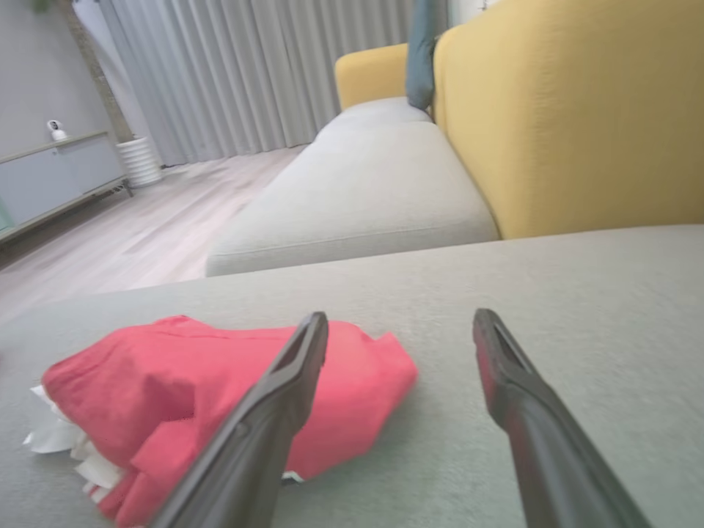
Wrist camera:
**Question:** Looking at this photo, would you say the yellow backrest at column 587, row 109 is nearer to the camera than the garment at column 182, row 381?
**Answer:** Nope

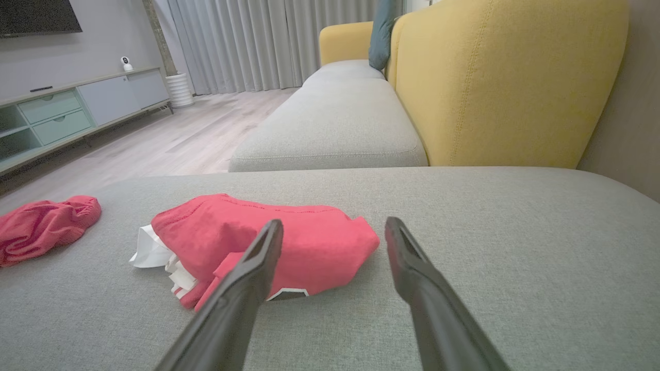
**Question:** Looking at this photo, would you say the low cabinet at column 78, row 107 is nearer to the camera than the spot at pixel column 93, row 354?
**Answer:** Nope

